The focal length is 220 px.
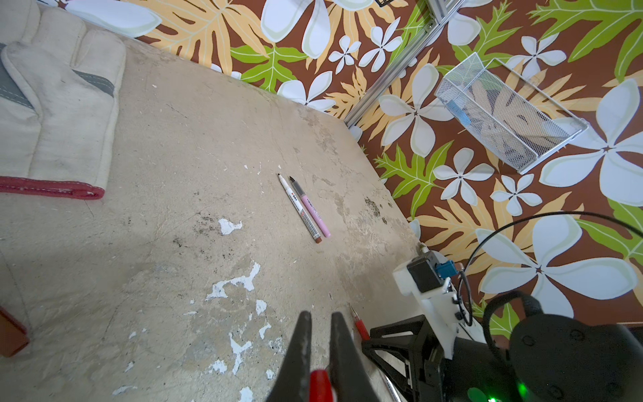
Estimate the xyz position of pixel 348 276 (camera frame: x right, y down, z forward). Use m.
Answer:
(0.048, 0.121, 0.374)

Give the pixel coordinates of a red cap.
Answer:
(318, 382)

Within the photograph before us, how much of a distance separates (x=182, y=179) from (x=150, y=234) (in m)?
0.08

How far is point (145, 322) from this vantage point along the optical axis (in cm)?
18.4

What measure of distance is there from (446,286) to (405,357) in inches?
3.41

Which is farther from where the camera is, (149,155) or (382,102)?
(382,102)

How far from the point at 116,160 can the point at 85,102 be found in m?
0.06

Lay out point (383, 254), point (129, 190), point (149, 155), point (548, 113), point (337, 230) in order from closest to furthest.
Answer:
1. point (129, 190)
2. point (149, 155)
3. point (337, 230)
4. point (383, 254)
5. point (548, 113)

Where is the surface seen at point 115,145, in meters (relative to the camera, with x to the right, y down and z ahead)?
(-0.223, -0.054, 0.245)

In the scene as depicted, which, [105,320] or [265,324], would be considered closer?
[105,320]

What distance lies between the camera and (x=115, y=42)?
0.30 metres

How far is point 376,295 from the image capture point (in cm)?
39.5

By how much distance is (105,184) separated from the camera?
0.21 metres

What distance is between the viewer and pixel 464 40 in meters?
0.63

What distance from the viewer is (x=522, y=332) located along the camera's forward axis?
0.16 meters

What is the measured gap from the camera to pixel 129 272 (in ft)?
0.64

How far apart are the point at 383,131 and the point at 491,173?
34.5cm

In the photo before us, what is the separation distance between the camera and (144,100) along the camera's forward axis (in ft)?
0.99
